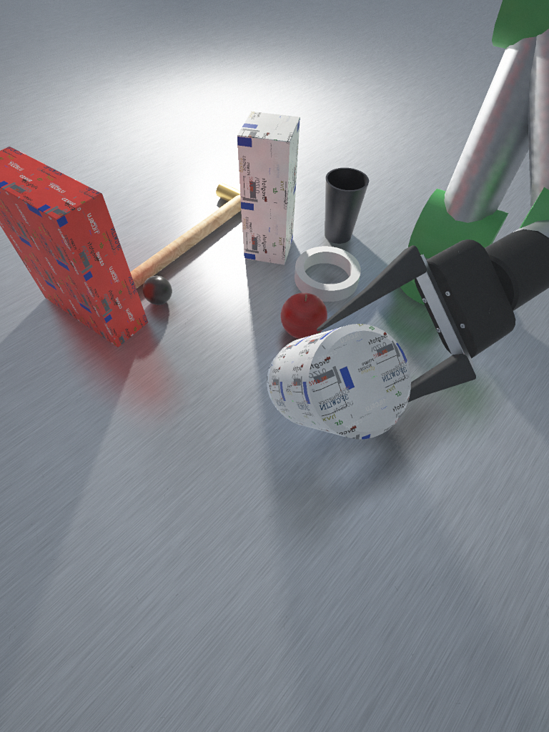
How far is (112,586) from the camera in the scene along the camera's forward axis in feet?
1.315

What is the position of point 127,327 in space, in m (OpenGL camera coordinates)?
(-0.205, 0.053, -0.568)

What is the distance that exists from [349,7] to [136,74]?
0.919m

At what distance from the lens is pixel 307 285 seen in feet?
2.030

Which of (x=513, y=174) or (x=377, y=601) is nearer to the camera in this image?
(x=377, y=601)

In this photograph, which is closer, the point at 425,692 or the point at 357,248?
the point at 425,692

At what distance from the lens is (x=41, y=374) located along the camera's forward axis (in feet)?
1.787

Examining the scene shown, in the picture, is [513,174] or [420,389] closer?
[420,389]

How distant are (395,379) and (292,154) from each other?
0.391m

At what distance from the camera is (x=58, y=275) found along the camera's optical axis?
20.26 inches

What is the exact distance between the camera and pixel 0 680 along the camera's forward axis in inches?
14.08

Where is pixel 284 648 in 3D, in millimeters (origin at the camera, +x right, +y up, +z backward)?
(9, -259, -374)

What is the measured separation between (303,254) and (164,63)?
933 mm

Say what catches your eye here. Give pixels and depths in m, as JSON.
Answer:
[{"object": "box", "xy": [68, 246], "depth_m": 0.430}]

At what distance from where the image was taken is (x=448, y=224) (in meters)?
0.543

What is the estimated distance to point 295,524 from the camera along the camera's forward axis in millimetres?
437

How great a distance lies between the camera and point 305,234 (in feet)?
2.381

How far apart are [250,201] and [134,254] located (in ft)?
0.745
